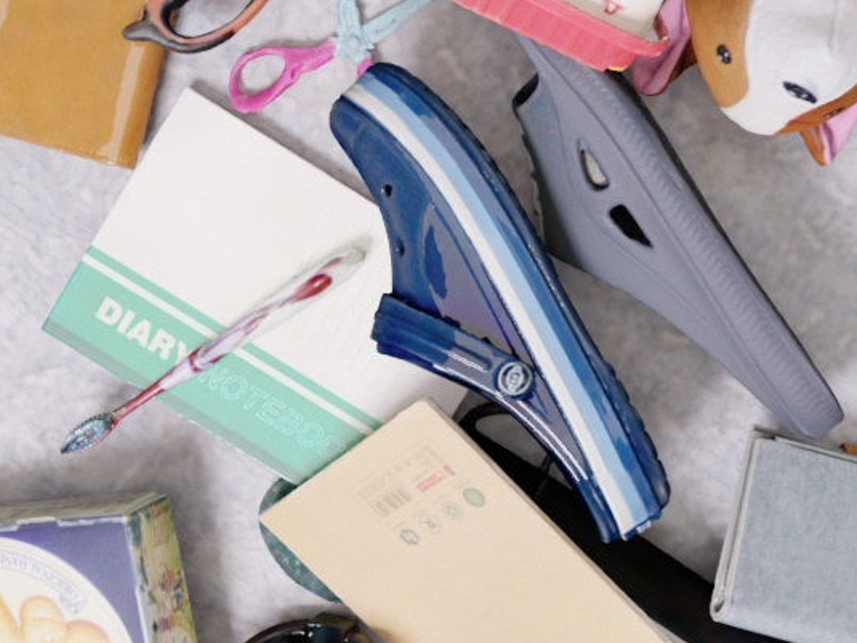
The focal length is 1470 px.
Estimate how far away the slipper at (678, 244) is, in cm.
70.9
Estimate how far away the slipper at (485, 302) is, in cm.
70.3
